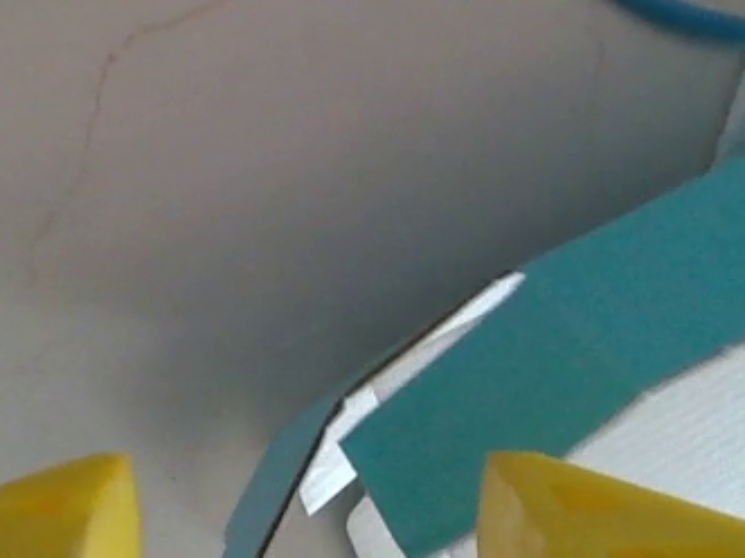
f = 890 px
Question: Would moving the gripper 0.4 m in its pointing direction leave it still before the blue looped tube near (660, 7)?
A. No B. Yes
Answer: A

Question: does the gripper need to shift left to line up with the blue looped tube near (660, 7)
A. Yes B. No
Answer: B

